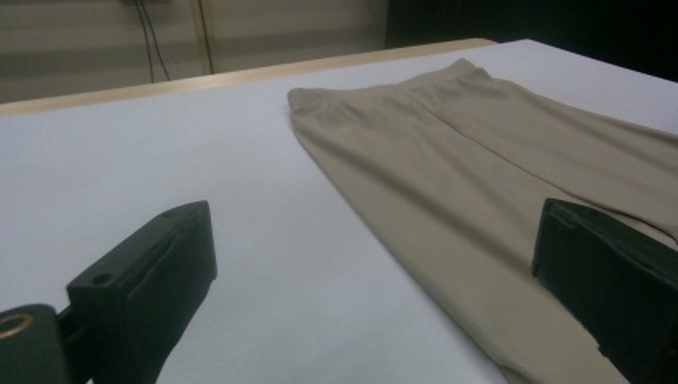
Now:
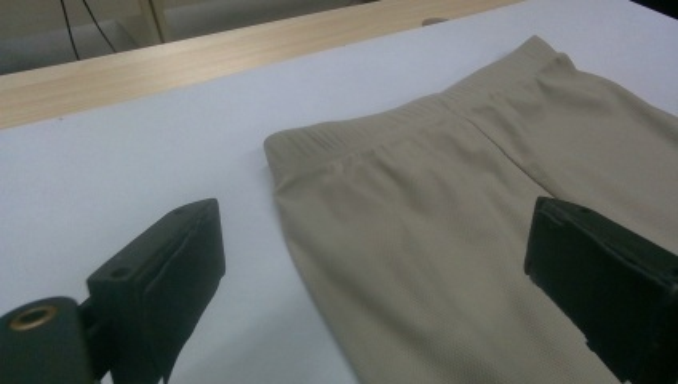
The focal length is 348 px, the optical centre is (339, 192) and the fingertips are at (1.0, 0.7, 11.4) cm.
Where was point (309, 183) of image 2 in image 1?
[309, 111]
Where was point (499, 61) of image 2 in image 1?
[435, 71]
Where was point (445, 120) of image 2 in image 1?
[390, 92]
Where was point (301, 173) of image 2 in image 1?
[305, 106]
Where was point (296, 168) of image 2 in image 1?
[303, 104]
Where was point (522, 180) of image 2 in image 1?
[434, 120]
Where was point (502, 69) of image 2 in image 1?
[436, 74]
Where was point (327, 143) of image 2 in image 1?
[320, 96]
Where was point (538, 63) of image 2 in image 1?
[461, 71]
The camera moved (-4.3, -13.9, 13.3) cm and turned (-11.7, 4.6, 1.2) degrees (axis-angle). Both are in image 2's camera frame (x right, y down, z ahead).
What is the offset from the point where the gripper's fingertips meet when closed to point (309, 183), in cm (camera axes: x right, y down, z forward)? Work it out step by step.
Same point in image 1: (309, 111)
Lens distortion: small
Corrected for the turn = (309, 111) rotated by (11.7, -4.6, -1.2) degrees = (275, 31)
Parallax in y = 31 - 183 = -152 px
Pixels from centre = 31 - 192 = -161 px
Depth = (focal length × move down - pixels from centre × move ahead) / parallax = (348 × (-13.9) - (-161) × 13.3) / (-152) = (-4837.2 - (-2141.3)) / (-152) = -2695.9 / (-152) = 17.7 cm
Right of the camera = (x - centre x) × depth / focal length = (309 - 339) × 17.7 / 348 = -1.5 cm
Down from the camera = (y - centre y) × depth / focal length = (183 - 192) × 17.7 / 348 = -0.5 cm
Offset = (right, down, depth) - fingertips = (-1.5, -0.5, 17.7) - (1.0, 0.7, 11.4) = (-2.5, -1.2, 6.3) cm
Between the fingers? no
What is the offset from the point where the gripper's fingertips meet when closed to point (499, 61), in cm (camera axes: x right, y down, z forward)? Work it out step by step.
Same point in image 1: (435, 71)
Lens distortion: small
Corrected for the turn = (435, 71) rotated by (11.7, -4.6, -1.2) degrees = (410, -15)
Parallax in x = 410 - 499 = -89 px
Pixels from centre = 410 - 339 = 71 px
Depth = (focal length × move right - pixels from centre × move ahead) / parallax = (348 × (-4.3) - 71 × 13.3) / (-89) = (-1496.4 - 944.3) / (-89) = -2440.7 / (-89) = 27.4 cm
Right of the camera = (x - centre x) × depth / focal length = (499 - 339) × 27.4 / 348 = 12.6 cm
Down from the camera = (y - centre y) × depth / focal length = (61 - 192) × 27.4 / 348 = -10.3 cm
Offset = (right, down, depth) - fingertips = (12.6, -10.3, 27.4) - (1.0, 0.7, 11.4) = (11.6, -11.0, 16.0) cm
Between the fingers? no
